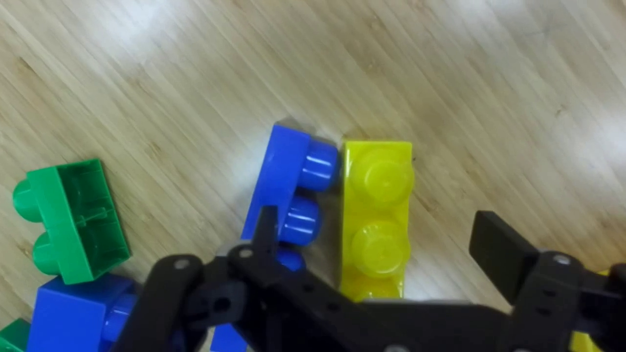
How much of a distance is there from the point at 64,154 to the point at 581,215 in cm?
30.0

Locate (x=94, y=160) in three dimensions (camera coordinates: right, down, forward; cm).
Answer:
(-12.1, -1.0, 19.8)

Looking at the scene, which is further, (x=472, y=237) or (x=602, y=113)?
(x=602, y=113)

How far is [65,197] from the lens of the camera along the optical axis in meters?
0.182

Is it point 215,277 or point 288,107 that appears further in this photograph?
point 288,107

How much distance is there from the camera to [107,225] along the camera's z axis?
20.5 centimetres

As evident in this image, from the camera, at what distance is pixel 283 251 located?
172 millimetres

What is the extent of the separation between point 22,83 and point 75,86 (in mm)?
32

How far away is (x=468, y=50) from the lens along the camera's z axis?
0.195 metres

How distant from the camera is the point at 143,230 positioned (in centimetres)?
21.4

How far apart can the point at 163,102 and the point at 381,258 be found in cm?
14.8

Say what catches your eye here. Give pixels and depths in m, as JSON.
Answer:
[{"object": "blue brick", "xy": [279, 176], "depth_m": 0.164}]

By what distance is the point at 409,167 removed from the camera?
15.0 centimetres

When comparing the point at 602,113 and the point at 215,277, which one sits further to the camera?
the point at 602,113

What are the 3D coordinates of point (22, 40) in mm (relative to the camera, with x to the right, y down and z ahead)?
(-164, -78, 203)

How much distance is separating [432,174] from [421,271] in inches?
2.28

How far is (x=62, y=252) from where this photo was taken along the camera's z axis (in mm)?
185

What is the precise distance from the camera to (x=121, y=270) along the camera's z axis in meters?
0.217
